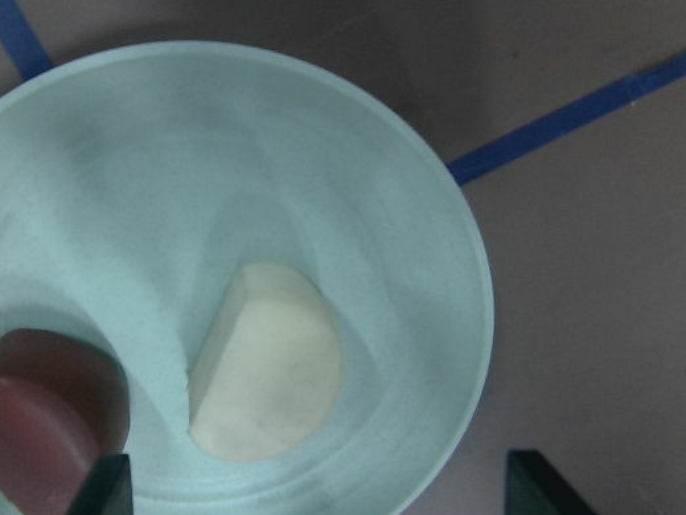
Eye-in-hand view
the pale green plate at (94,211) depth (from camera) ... 204 mm.
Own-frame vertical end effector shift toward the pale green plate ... Up.
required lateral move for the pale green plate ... Left.
